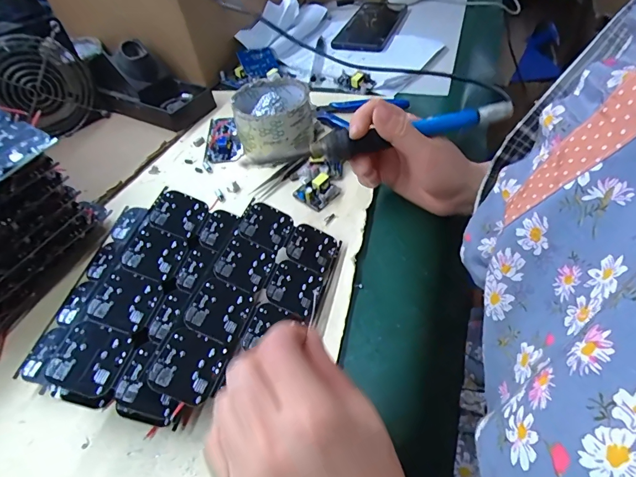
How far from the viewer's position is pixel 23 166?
0.287 m

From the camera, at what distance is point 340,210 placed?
35.8cm

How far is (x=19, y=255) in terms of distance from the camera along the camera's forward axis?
0.994 ft

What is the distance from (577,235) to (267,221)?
0.687 ft

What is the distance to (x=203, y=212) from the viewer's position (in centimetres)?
31.9

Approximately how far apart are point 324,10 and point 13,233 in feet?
1.774

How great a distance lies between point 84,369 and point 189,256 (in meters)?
0.099

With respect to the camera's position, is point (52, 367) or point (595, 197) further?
point (52, 367)

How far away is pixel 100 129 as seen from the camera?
500 mm

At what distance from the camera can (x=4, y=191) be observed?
11.10 inches

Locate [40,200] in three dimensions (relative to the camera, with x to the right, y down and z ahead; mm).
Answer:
(-217, -30, 305)

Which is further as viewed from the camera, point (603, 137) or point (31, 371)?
point (31, 371)

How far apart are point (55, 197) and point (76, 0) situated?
0.453 m

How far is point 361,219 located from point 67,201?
0.250 metres

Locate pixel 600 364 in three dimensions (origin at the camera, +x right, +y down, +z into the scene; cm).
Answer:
(9.3, 4.1, 12.8)

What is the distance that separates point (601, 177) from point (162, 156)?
40.7 cm

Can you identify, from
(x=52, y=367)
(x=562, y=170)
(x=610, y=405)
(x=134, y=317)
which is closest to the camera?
(x=610, y=405)

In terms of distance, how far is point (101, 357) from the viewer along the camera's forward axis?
0.779 ft

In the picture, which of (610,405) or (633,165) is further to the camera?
(633,165)

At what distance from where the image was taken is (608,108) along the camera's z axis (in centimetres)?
18.7

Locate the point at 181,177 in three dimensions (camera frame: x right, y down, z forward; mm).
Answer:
(-148, -66, 422)

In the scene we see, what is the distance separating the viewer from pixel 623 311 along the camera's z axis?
12.6 cm

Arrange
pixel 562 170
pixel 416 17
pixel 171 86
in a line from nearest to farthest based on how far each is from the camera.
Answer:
pixel 562 170, pixel 171 86, pixel 416 17
